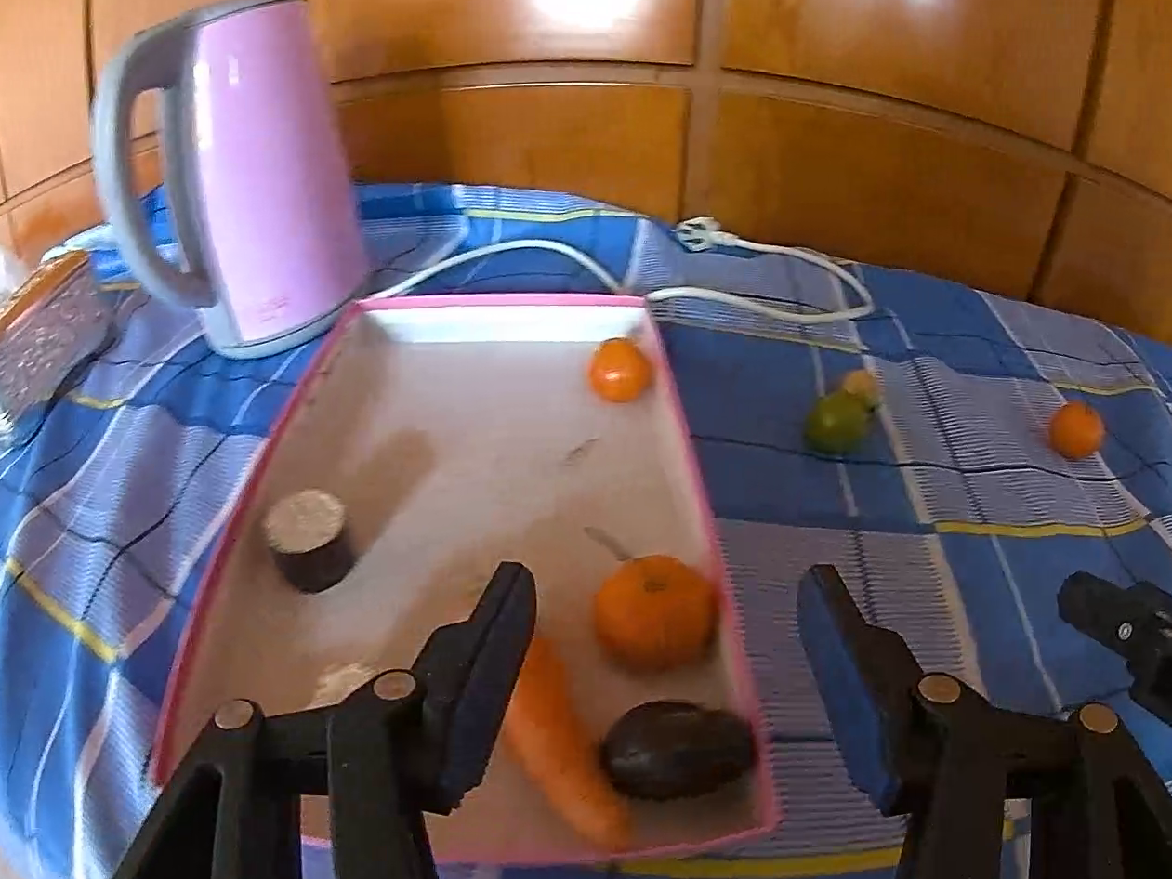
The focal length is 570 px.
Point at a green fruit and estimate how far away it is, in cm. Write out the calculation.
Position in the image: (836, 424)
Edge pixels: (820, 452), (854, 395)
Size in the image = √((854 - 820)² + (452 - 395)²) = 66 px
Physical size ≈ 3.5 cm
Distance from the camera = focal length · physical size / size in the image = 570 · 3.5 / 66 = 30.2 cm
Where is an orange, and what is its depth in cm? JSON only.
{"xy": [656, 609], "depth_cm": 17.6}
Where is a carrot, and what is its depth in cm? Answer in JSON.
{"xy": [547, 738], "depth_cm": 13.9}
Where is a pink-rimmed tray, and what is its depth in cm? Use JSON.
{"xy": [460, 432], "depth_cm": 27.6}
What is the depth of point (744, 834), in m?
0.119
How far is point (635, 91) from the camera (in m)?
0.430
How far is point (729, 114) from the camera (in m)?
0.442
